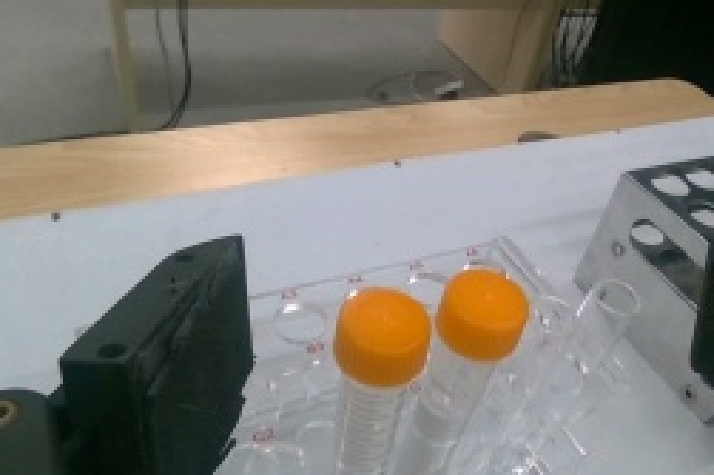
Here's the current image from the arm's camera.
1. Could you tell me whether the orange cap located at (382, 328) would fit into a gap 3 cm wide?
Yes
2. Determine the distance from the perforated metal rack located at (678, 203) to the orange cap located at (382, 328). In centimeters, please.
20.4 cm
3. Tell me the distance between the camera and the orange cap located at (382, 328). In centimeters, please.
13.2 cm
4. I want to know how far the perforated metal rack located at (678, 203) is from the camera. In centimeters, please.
28.4 cm
